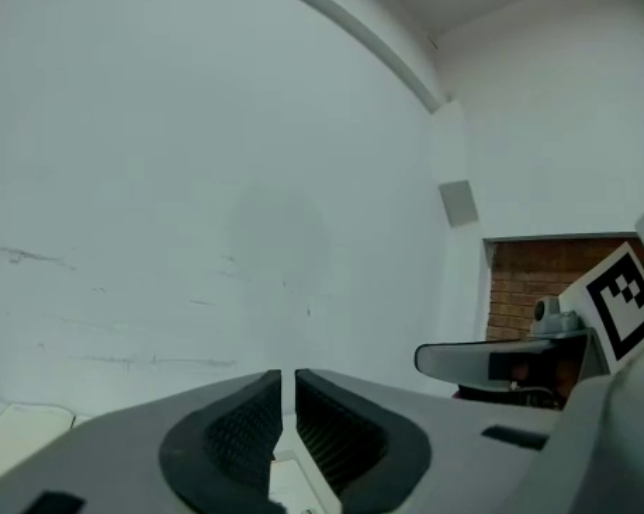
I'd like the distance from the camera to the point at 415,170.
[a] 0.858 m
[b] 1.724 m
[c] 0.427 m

[a]

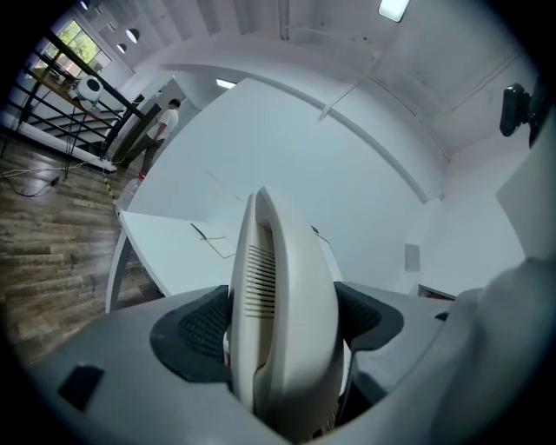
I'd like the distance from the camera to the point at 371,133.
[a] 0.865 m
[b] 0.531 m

[a]

